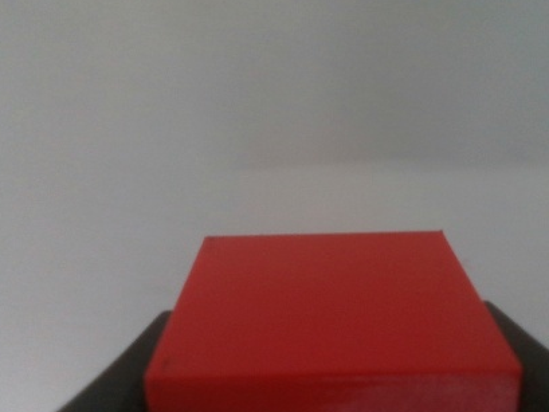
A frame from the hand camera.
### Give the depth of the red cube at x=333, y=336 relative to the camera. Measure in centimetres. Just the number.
10.0

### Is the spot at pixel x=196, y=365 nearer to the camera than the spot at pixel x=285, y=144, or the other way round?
spot at pixel x=196, y=365

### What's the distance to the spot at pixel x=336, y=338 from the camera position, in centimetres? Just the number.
9.9

